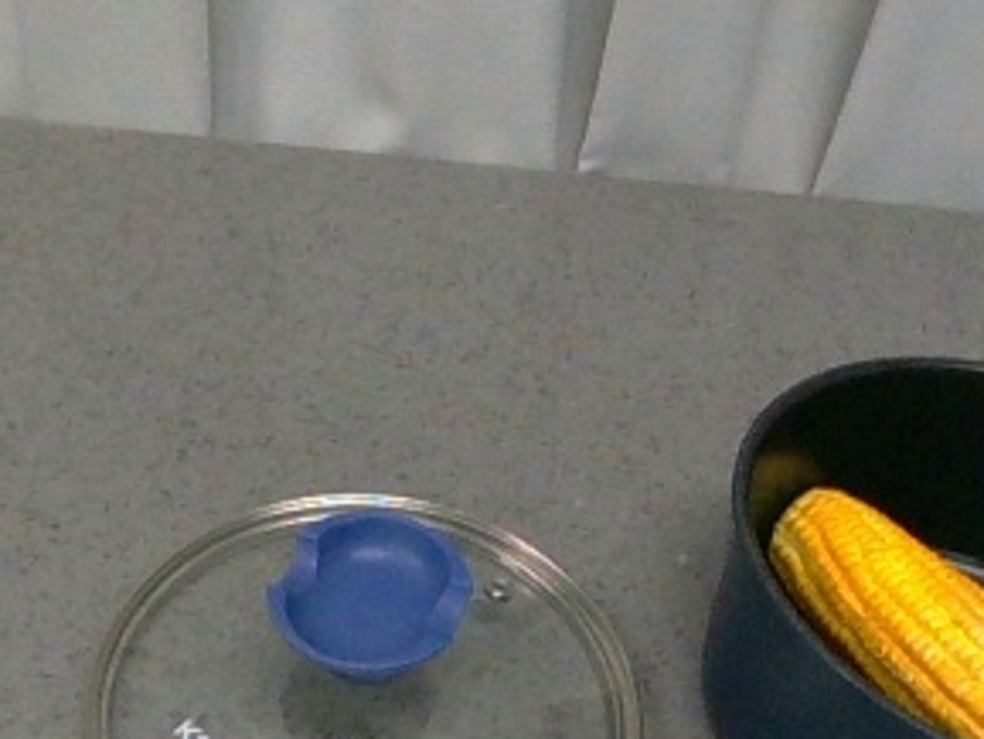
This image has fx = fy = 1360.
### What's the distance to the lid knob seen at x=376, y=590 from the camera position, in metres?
0.409

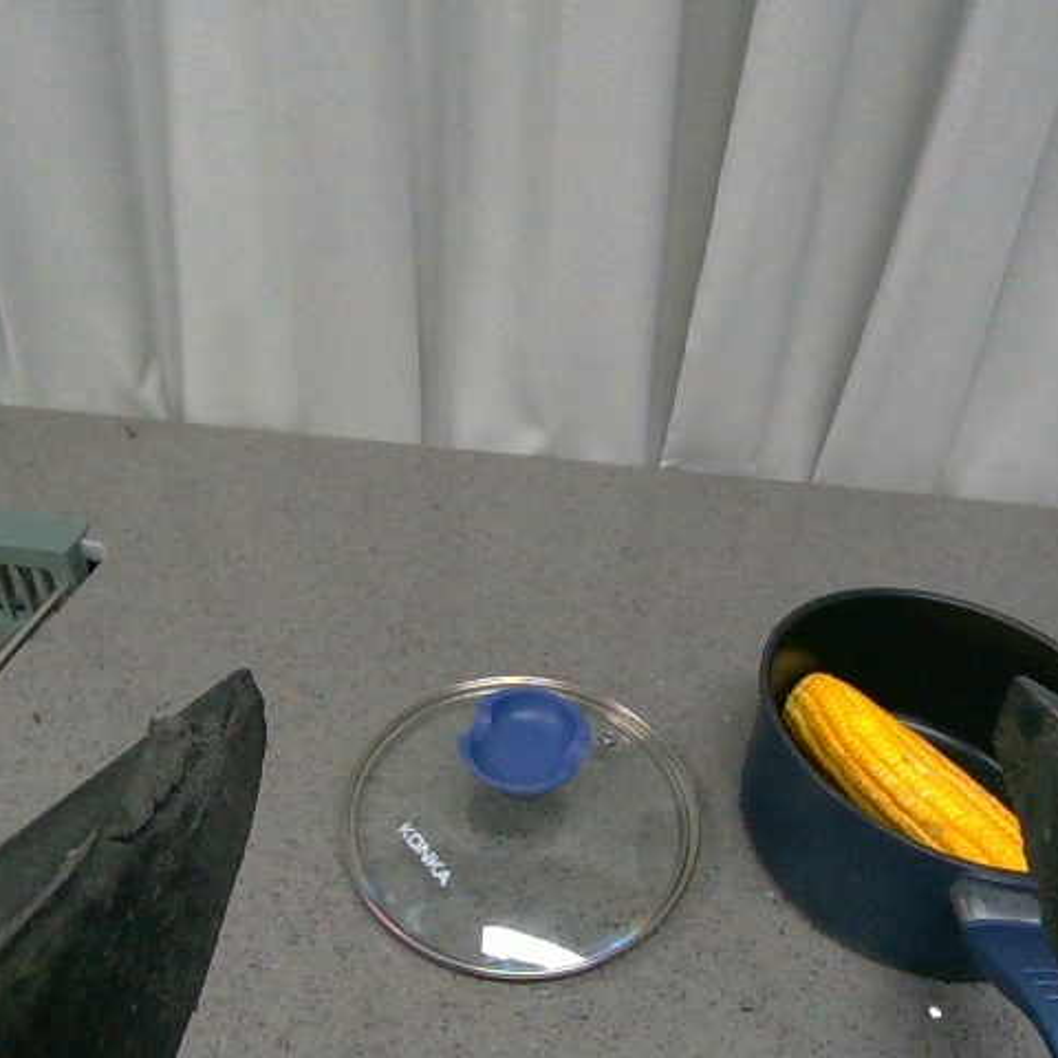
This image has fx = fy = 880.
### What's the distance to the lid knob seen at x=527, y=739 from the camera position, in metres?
0.408

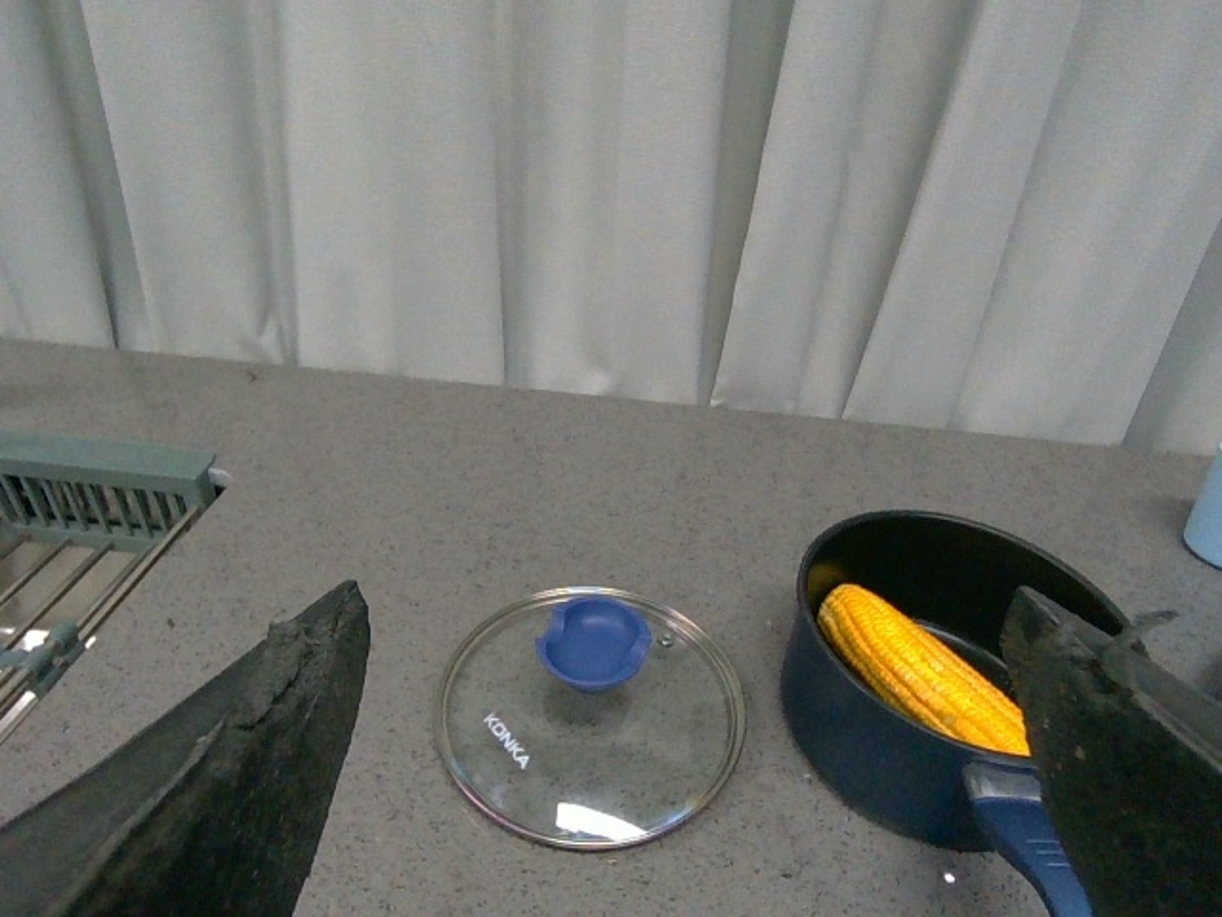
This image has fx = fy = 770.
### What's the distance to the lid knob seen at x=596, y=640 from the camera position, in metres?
0.408

